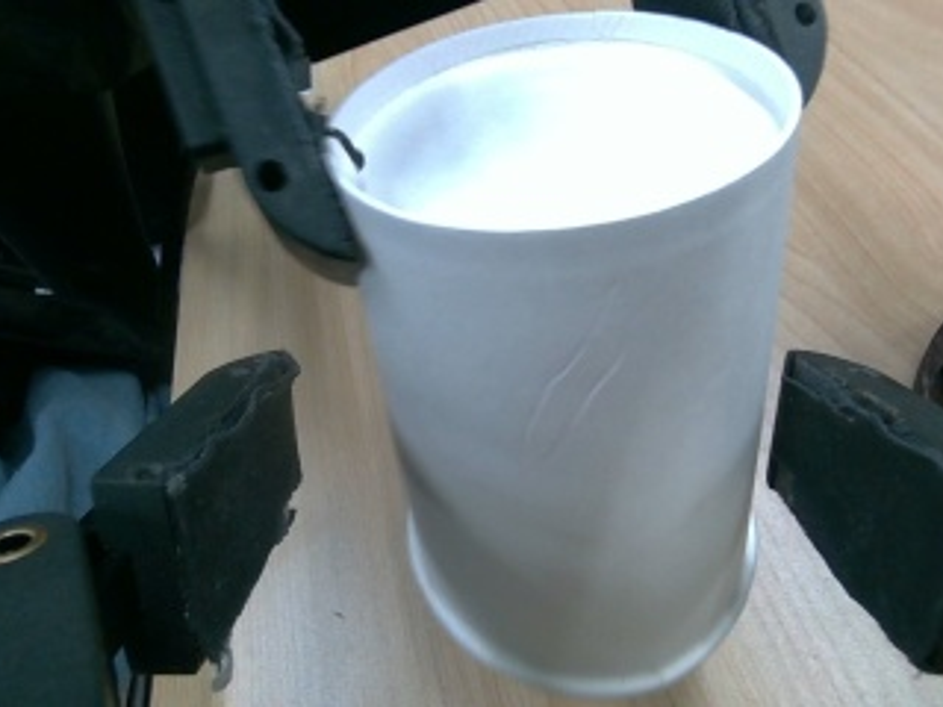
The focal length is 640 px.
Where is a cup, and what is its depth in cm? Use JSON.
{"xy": [582, 337], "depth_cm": 7.0}
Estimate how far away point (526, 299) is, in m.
0.067
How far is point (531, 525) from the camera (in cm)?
8.9
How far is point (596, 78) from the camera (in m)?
0.075
